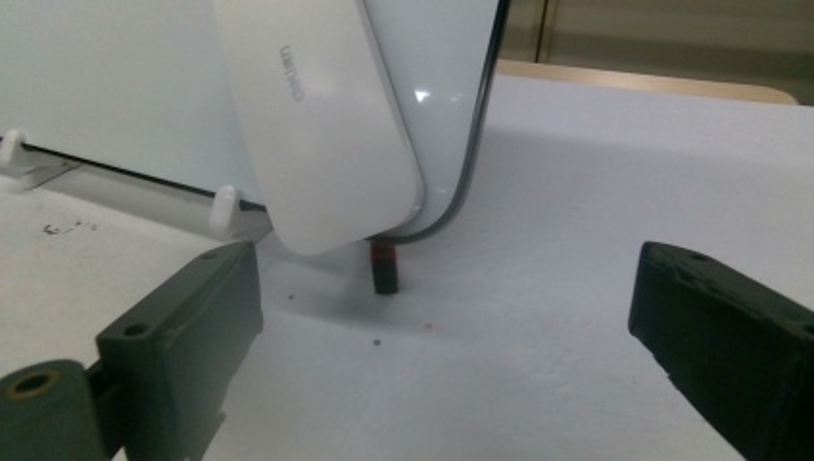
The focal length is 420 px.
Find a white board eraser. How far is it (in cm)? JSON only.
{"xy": [335, 164], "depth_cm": 15.4}
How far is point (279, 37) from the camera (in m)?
0.160
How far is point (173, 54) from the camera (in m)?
0.216
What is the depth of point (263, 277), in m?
0.196
